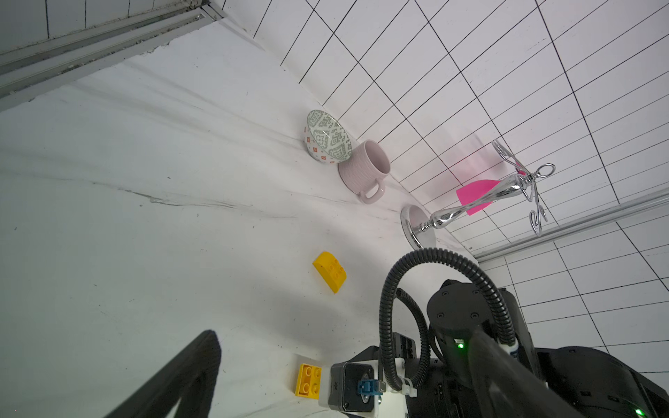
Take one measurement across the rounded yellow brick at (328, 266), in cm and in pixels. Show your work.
Actual span ~ 6.2 cm
Endpoints: (319, 254), (342, 285)
Span in the image = sqrt((342 - 319)**2 + (285 - 254)**2) = 39 px
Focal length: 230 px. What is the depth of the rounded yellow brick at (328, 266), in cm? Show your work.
Distance = focal length * actual span / span in the image = 230 * 6.2 / 39 = 36.6 cm
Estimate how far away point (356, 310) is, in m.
0.42
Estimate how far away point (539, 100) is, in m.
0.57
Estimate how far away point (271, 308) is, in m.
0.32
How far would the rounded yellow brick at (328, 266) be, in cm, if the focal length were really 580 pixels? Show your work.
Distance = focal length * actual span / span in the image = 580 * 6.2 / 39 = 92.2 cm
